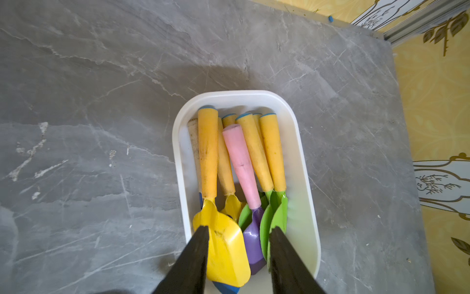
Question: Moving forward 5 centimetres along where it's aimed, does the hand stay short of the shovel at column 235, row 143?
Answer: Yes

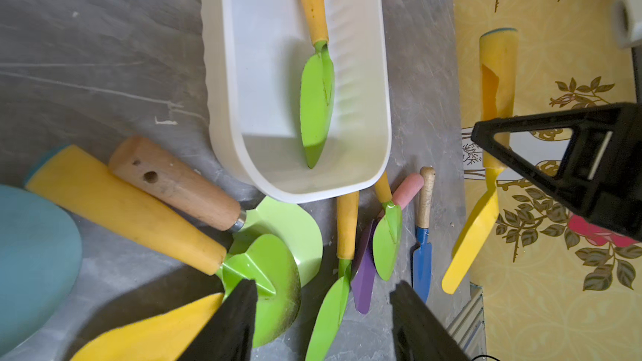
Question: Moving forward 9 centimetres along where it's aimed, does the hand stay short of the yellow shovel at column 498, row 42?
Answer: Yes

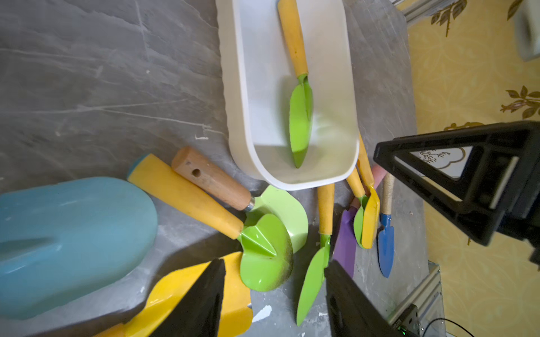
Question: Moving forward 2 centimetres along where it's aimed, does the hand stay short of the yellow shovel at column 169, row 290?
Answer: Yes

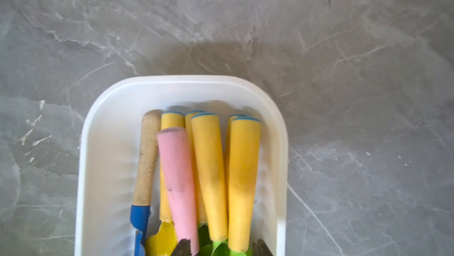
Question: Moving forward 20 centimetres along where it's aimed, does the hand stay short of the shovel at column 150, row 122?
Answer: No

